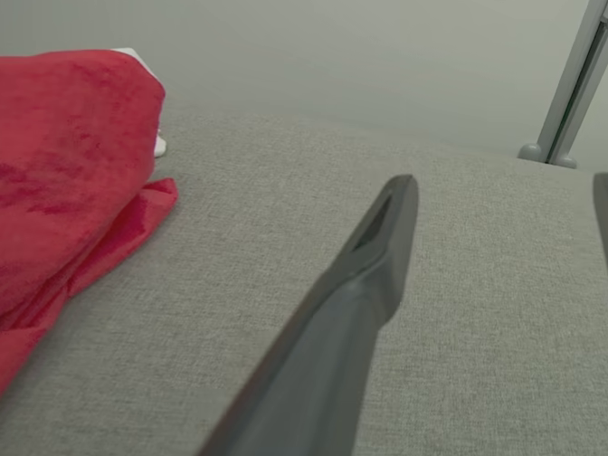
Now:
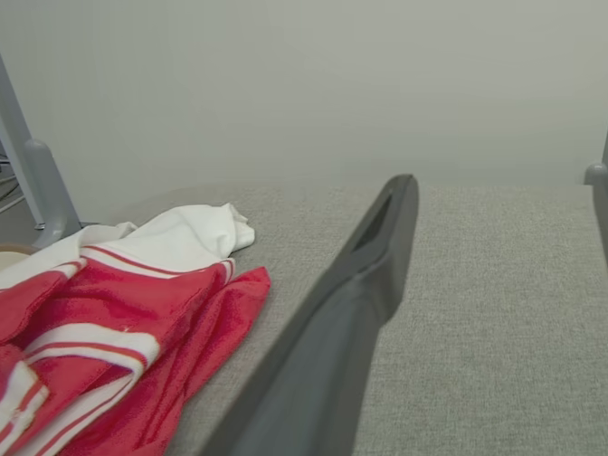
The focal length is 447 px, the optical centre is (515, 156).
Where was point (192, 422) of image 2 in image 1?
[72, 320]
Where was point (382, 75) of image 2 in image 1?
[328, 14]
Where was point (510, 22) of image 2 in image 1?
out of view
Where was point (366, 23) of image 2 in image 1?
out of view
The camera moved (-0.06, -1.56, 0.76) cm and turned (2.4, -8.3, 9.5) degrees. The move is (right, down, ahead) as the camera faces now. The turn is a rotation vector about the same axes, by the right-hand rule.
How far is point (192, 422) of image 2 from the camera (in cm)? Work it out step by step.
Match in image 1: (72, 320)
Lens distortion: too large to triangulate
Depth ≈ 21.1 cm
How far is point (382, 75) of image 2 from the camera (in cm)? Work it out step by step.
Match in image 1: (328, 14)
Lens distortion: small
Corrected for the turn = (328, 14) rotated by (-2.4, 8.3, -9.5) degrees = (384, 66)
Shift in y = 66 - 75 = -9 px, too small to triangulate
Depth ≈ 69.9 cm
